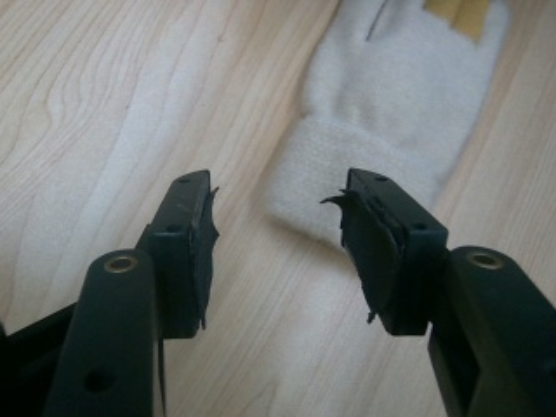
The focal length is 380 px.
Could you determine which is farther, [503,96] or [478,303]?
[503,96]

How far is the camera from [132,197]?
0.171 metres

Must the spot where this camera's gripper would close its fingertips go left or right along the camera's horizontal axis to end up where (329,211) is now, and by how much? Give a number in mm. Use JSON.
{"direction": "right", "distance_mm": 24}

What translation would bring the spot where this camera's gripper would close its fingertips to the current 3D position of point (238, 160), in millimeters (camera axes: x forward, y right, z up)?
(77, -17, 19)

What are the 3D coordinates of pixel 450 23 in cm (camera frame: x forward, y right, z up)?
(20.6, 9.2, 9.9)

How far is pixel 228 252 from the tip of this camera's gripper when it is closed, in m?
0.073

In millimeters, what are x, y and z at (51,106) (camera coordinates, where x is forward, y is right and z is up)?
(174, -109, 49)

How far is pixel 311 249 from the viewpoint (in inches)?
7.11

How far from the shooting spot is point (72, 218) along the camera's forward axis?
16.3 cm

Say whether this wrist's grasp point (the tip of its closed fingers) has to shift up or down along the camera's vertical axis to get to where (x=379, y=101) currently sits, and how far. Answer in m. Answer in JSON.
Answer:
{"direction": "up", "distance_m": 0.045}

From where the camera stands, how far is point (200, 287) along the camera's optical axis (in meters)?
0.083

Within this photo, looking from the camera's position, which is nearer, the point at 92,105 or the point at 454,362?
the point at 454,362

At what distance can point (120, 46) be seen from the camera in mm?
189

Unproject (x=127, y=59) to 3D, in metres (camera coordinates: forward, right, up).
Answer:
(0.188, -0.077, 0.076)

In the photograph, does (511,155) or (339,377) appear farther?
(511,155)

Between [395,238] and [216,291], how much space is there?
10.4 centimetres

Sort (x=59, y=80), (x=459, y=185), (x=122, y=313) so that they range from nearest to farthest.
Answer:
1. (x=122, y=313)
2. (x=59, y=80)
3. (x=459, y=185)

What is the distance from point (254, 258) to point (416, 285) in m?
0.101

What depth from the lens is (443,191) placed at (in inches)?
7.90

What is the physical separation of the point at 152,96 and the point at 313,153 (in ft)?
0.282

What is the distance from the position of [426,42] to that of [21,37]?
204 mm

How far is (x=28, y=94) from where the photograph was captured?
0.569ft

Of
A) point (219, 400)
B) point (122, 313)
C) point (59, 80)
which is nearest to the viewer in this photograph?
point (122, 313)

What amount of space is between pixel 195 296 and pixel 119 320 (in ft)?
0.075

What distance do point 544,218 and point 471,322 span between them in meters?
0.180

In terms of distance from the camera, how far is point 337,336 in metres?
0.173

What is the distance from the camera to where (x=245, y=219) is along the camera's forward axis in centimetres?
17.8
